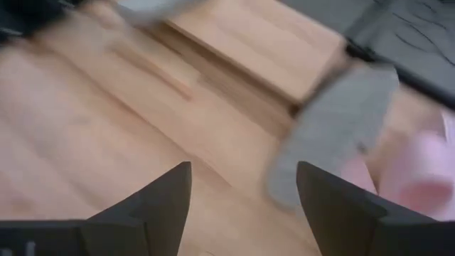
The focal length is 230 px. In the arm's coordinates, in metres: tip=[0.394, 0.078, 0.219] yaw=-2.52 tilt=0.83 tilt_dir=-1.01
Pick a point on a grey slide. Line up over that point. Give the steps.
Grey slide: at (338, 125)
Going straight down, the gripper lands at: (222, 219)
Gap right in the picture ≈ 0.156 m
Gap up in the picture ≈ 0.117 m
Picture right, in the arm's axes = (cos(yaw), sin(yaw)) = (cos(-2.52), sin(-2.52)) = (-0.813, -0.582)
Picture up, in the arm's axes = (-sin(yaw), cos(yaw)) = (0.582, -0.813)
Move = gap right × picture right + gap up × picture up = 0.156 × (-0.813, -0.582) + 0.117 × (0.582, -0.813) = (-0.059, -0.186) m
New position = tip + move = (0.394, 0.078) + (-0.059, -0.186) = (0.335, -0.108) m
Length of the move = √((-0.059)² + (-0.186)²) = 0.195 m
Lined up before the move (within 0.02 m)? 0.195 ≥ 0.02, so no
